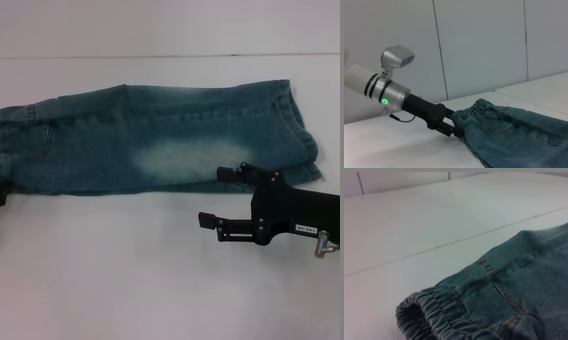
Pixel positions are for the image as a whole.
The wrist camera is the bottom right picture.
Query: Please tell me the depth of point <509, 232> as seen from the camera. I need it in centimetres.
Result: 47.1 centimetres
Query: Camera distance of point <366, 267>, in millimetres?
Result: 380 millimetres
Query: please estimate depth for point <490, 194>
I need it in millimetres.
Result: 746 millimetres
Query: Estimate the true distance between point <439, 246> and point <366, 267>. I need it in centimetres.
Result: 14.2 centimetres
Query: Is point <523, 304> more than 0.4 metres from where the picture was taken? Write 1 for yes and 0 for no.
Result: 0
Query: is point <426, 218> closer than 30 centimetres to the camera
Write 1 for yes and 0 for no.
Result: 0
